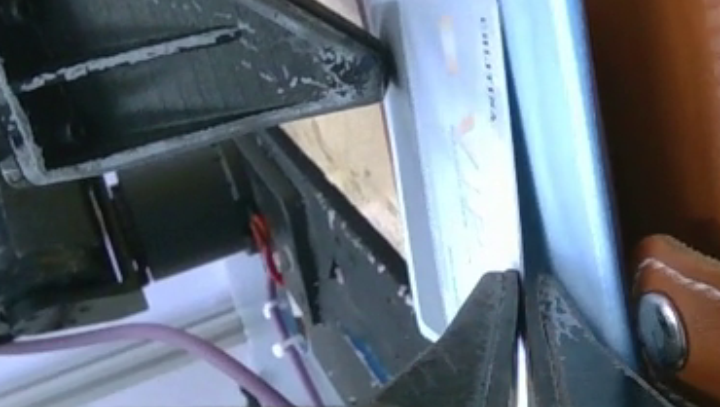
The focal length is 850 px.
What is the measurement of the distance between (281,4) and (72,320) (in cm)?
28.4

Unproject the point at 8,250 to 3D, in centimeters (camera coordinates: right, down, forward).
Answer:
(-15.1, 2.0, 41.2)

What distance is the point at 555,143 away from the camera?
0.122 meters

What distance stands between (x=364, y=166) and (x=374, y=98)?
90 millimetres

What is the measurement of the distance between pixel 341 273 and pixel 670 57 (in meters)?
0.275

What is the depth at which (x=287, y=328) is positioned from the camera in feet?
1.824

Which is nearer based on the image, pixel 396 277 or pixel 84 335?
pixel 396 277

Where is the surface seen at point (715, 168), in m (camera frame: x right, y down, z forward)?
(0.043, -0.004, 0.098)

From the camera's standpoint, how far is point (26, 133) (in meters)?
0.205

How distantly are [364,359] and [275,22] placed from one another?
0.653ft

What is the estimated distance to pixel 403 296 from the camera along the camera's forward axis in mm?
292

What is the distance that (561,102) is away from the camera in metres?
0.117

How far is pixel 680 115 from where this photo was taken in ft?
0.335

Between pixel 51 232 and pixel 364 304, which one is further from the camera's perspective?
pixel 51 232

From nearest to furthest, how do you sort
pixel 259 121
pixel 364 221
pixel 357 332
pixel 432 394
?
1. pixel 432 394
2. pixel 259 121
3. pixel 364 221
4. pixel 357 332

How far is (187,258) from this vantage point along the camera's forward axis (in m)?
0.458

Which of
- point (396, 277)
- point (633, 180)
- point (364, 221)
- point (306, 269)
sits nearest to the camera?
point (633, 180)

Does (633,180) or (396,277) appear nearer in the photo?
(633,180)

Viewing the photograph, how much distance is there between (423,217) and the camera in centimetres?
21.0

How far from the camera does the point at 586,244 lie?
0.385ft

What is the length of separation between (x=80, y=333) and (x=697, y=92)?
0.379m

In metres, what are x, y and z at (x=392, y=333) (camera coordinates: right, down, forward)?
(0.013, 0.048, 0.324)

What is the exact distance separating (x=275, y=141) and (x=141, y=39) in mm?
218
